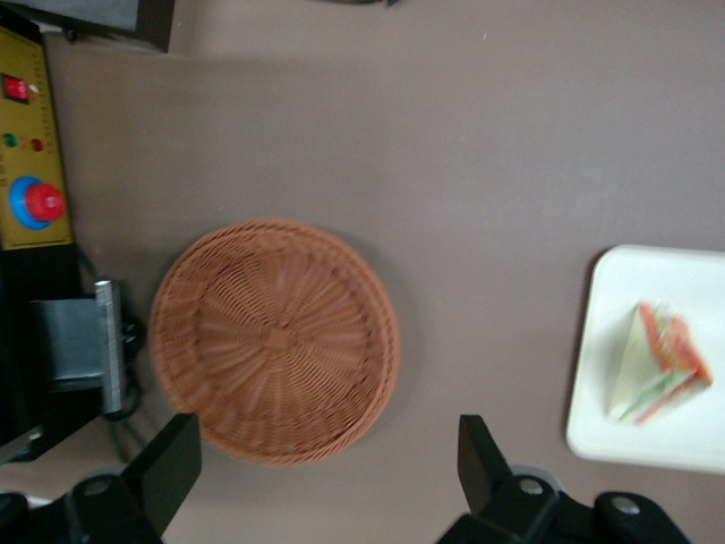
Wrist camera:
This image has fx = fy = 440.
The approach-axis offset between the TCP and the round reddish-brown basket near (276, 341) is 371mm.
Along the gripper's pointing direction, the sandwich lies ahead of the fingertips by 273mm.
To be in line with the round reddish-brown basket, the fingertips should slide 95mm left.
In the photo, the sandwich is found to the right of the gripper.
